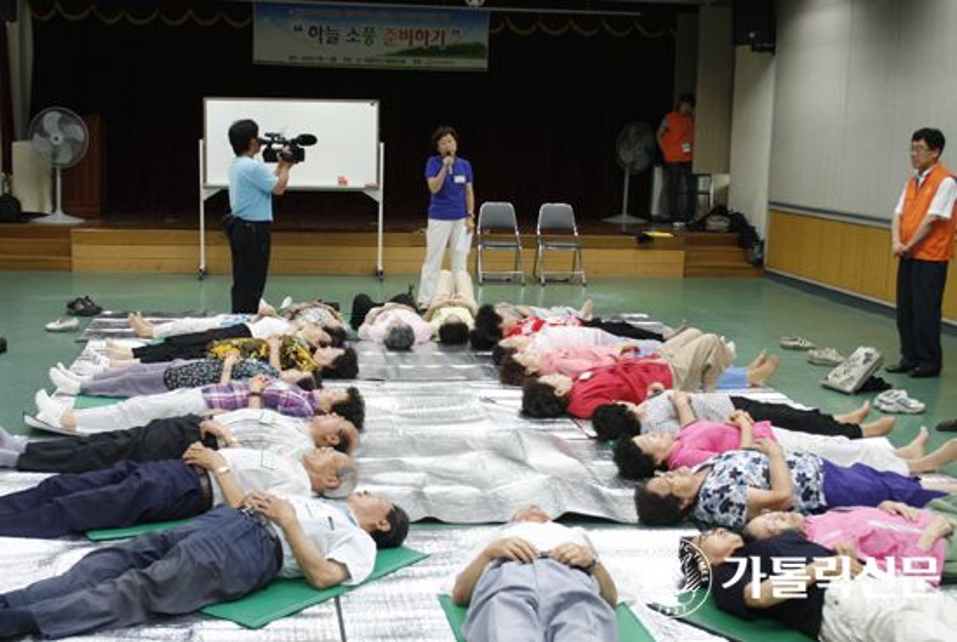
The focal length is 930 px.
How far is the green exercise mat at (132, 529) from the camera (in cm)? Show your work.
Edge pixels: (86, 534), (190, 520)
Real span ~ 36.9 cm
Apparent span = sqrt((190 - 86)**2 + (534 - 520)**2) = 105 px
Depth = focal length * real span / apparent span = 930 * 36.9 / 105 = 326.8 cm
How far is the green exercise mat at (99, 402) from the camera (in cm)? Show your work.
Edge pixels: (74, 400), (125, 400)
Real span ~ 26.1 cm
Apparent span = 125 - 74 = 51 px
Depth = focal length * real span / apparent span = 930 * 26.1 / 51 = 475.9 cm
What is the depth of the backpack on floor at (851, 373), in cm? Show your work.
Edge pixels: (834, 390), (875, 348)
Real span ~ 35.5 cm
Apparent span = sqrt((875 - 834)**2 + (390 - 348)**2) = 59 px
Depth = focal length * real span / apparent span = 930 * 35.5 / 59 = 559.6 cm
